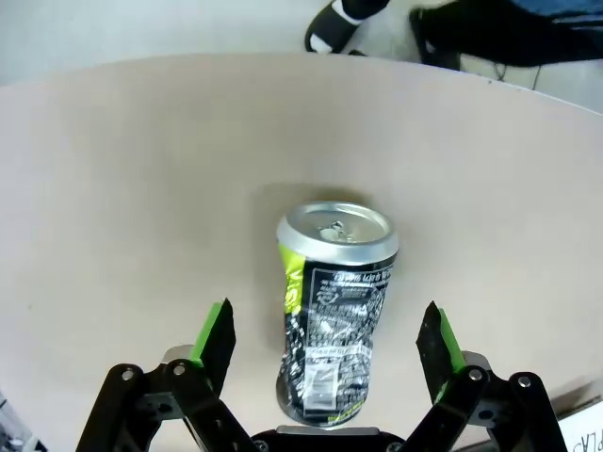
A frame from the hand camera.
Q: What's the camera depth reading for the surface at (135, 404) in cm? Roughly is fine.
A: Its depth is about 8 centimetres.
Q: distance from camera to the surface at (101, 435) in cm? Roughly is fine.
A: 7 centimetres or so.
Q: Find the depth of the surface at (145, 395). Give it in cm. Roughly is fine.
A: About 9 centimetres.
Q: distance from the surface at (145, 395) to the surface at (5, 334) in cm? Roughly is fine.
A: ~17 centimetres
Q: How far off is the surface at (101, 435) from the surface at (487, 413) in cm? Roughly is fine.
A: Roughly 11 centimetres in a straight line.
Q: Tell me how far into the scene the surface at (228, 429) sits, measured from the camera. Give it in cm. Roughly is fine.
A: Roughly 7 centimetres.
Q: Which of the surface at (487, 413) and the surface at (5, 334) is the camera farther from?
A: I think the surface at (5, 334).
